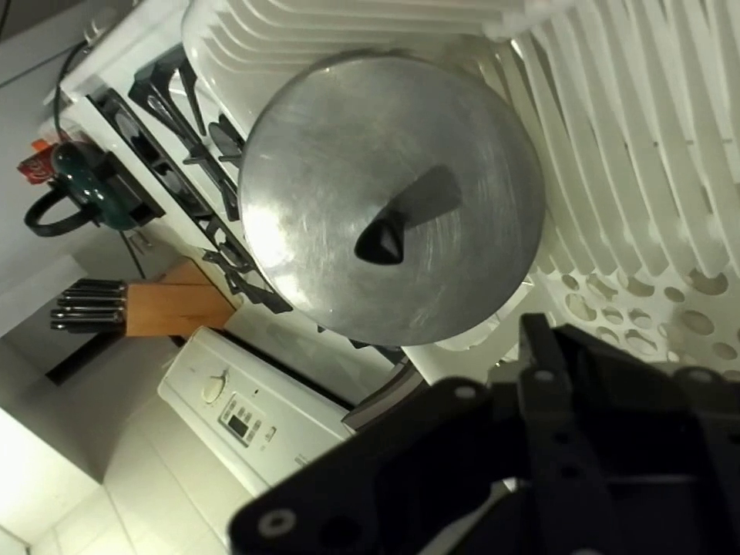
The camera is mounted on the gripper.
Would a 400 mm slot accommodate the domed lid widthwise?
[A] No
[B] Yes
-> B
